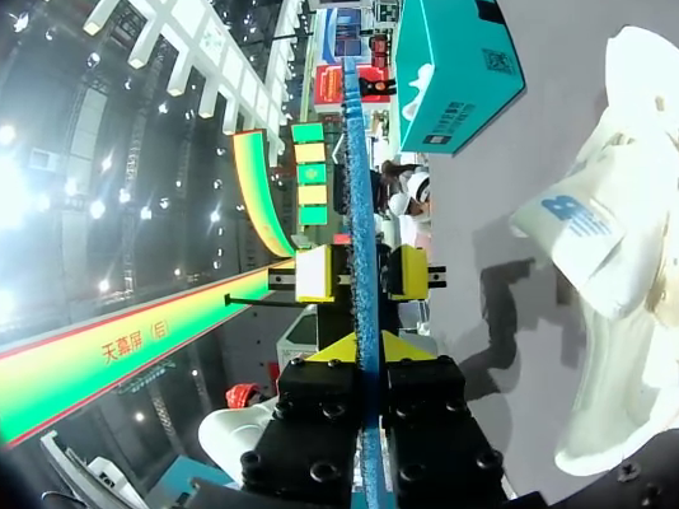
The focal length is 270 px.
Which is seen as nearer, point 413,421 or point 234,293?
point 413,421

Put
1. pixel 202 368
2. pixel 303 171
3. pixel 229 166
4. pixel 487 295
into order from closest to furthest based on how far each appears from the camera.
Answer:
1. pixel 487 295
2. pixel 202 368
3. pixel 229 166
4. pixel 303 171

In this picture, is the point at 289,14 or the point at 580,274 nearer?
the point at 580,274

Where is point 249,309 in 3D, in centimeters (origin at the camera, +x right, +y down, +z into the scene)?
(-252.9, 156.0, 718.2)

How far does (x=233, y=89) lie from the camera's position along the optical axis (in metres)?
5.75

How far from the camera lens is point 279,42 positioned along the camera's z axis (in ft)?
21.63

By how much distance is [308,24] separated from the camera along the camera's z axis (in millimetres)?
6543

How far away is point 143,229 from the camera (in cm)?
419.6

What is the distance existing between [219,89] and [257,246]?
4.54 meters

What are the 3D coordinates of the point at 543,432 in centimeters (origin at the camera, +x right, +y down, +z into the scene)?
(25.3, 24.3, 21.7)

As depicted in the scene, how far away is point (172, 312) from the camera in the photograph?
4.85m

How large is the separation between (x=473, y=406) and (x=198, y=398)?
712.8cm

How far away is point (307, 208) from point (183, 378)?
557.4 cm

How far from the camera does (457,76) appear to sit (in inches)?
10.70

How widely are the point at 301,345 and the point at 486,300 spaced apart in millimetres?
5642

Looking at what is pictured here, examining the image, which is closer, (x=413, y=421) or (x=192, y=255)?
(x=413, y=421)

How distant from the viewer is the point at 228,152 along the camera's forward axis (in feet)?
21.21

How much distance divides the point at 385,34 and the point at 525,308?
777.0 cm

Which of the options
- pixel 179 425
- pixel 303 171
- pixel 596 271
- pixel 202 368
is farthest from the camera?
pixel 303 171

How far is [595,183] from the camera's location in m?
0.07

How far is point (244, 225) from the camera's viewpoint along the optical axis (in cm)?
745.1

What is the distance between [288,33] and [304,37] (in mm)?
604

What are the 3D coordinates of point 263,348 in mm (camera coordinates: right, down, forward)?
(-2231, 2710, 7301)
